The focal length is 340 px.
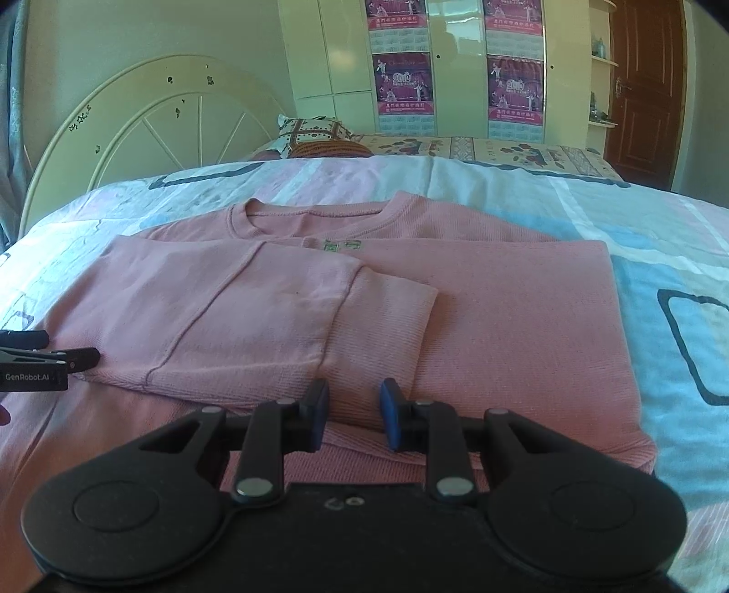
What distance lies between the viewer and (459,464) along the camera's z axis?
0.065 m

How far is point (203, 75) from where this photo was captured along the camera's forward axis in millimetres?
1189

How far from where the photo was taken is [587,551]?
0.034m

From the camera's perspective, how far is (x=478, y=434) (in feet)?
0.279

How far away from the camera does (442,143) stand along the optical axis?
1511 mm

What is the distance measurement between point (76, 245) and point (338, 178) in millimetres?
433

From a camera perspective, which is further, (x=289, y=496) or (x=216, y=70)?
(x=216, y=70)

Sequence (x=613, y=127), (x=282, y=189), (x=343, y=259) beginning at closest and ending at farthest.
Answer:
(x=343, y=259) → (x=282, y=189) → (x=613, y=127)

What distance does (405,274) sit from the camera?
0.230 meters

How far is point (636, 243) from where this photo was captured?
236mm

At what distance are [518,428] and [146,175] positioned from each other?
1414mm

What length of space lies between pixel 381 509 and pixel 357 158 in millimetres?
472

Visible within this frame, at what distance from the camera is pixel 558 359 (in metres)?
0.161

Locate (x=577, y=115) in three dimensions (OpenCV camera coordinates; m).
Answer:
(1.479, -1.325, 1.654)

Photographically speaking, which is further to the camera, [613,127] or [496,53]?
[613,127]

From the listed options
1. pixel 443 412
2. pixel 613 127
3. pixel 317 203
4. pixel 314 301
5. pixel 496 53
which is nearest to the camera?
pixel 443 412

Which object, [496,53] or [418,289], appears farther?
[496,53]

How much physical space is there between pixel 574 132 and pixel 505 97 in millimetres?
549

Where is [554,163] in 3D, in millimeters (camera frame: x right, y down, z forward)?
(881, -667, 1240)

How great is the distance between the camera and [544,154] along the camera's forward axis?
133.4 cm

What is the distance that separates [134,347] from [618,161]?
3.269 m

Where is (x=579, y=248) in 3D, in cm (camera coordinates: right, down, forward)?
(17.3, -4.9, 22.3)

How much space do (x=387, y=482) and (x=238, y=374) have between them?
9.7 cm
